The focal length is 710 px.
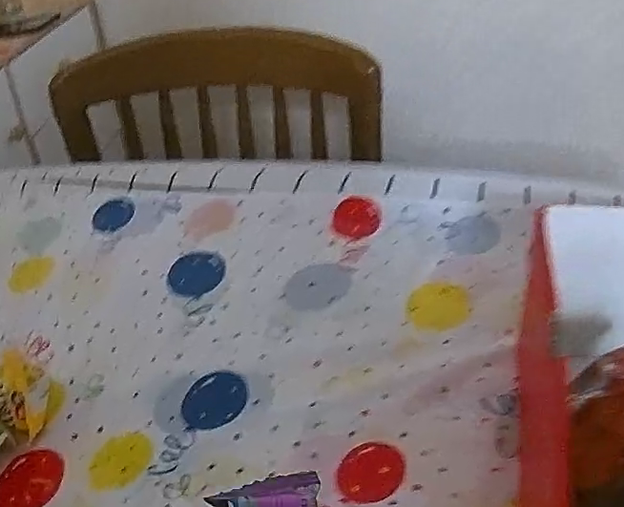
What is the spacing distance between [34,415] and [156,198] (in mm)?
257

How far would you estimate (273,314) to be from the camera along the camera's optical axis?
474 millimetres

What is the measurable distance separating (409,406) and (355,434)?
0.120 feet

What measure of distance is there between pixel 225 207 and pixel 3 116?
57.9 centimetres

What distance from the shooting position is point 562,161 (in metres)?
1.251

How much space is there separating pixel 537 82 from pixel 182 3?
24.81 inches

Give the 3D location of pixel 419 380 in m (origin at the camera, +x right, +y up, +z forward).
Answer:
(0.063, -0.074, 0.413)

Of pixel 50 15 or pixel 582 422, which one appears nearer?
pixel 582 422

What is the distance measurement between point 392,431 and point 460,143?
0.966 metres

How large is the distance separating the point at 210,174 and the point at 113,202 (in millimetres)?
89

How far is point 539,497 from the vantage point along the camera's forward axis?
0.272 meters

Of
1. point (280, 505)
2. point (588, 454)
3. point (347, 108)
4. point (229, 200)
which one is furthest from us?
point (347, 108)

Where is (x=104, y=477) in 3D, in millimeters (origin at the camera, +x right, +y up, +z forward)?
(-116, -123, 373)

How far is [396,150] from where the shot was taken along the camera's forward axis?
1311 mm

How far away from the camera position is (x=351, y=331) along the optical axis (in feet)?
1.485

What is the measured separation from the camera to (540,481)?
10.88 inches

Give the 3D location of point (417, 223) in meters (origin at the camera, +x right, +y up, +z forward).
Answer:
(0.080, 0.023, 0.543)

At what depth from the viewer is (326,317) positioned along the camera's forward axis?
467 millimetres

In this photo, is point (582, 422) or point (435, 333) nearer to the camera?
point (582, 422)

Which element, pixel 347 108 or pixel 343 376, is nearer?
pixel 343 376

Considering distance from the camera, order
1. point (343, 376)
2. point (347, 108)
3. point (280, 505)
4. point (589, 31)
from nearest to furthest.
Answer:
1. point (280, 505)
2. point (343, 376)
3. point (347, 108)
4. point (589, 31)

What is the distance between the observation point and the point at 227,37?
871mm

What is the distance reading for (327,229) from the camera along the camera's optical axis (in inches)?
21.49
